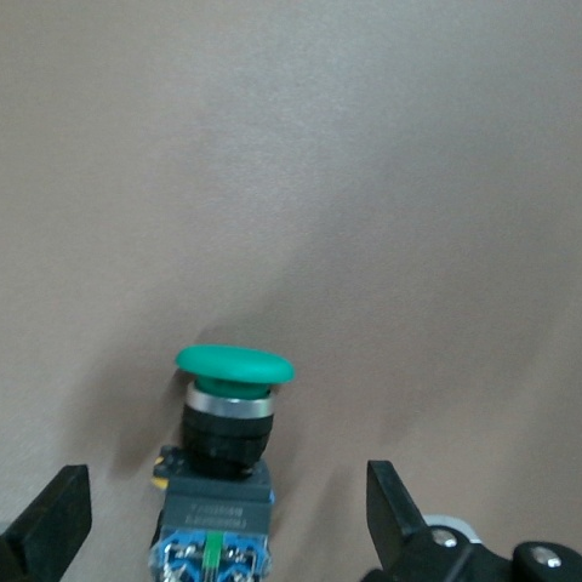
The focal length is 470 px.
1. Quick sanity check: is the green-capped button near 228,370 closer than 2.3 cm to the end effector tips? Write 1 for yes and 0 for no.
0
